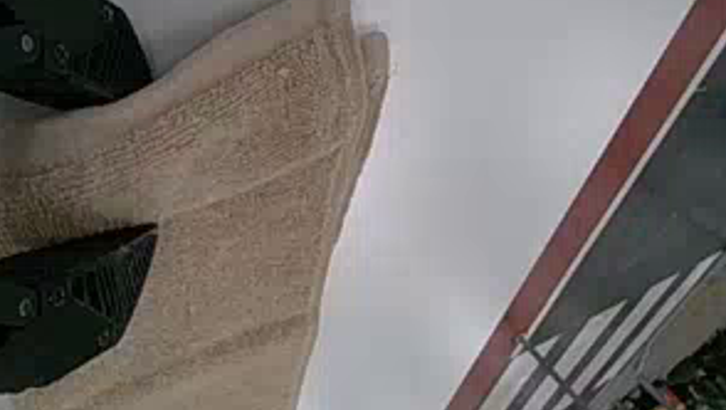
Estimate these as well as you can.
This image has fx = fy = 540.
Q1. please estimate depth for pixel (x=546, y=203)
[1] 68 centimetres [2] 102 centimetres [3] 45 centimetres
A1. 3

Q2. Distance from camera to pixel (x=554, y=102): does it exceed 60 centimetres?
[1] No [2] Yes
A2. 1

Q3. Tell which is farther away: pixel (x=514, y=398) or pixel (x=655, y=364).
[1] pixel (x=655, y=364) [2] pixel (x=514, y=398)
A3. 1

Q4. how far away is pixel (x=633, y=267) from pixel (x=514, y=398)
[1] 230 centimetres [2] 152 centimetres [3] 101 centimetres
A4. 2

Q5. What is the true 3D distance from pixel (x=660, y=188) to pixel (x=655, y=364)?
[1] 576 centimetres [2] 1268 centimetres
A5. 1

